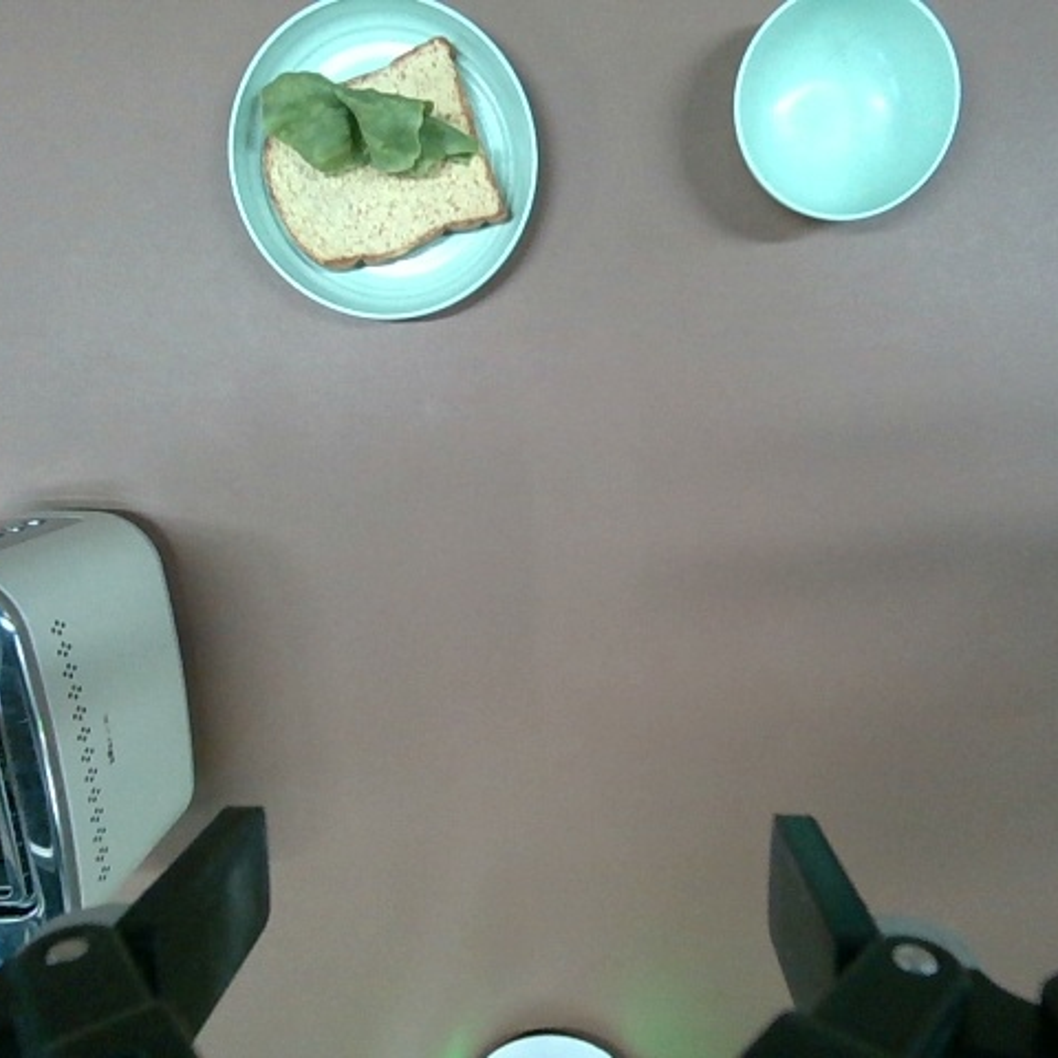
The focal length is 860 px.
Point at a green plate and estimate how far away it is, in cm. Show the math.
Location: (338, 38)
Edges: (230, 159), (536, 159)
Size in pixels = 536 - 230 = 306 px
Physical size: about 19.8 cm
Distance = focal length * physical size / size in pixels = 860 * 19.8 / 306 = 55.6 cm
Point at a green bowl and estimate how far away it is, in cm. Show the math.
Location: (847, 89)
Edges: (735, 110), (957, 110)
Size in pixels = 957 - 735 = 222 px
Physical size: about 13.5 cm
Distance = focal length * physical size / size in pixels = 860 * 13.5 / 222 = 52.3 cm
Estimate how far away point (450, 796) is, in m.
0.664
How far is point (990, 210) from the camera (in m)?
0.571
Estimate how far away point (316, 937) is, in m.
0.693
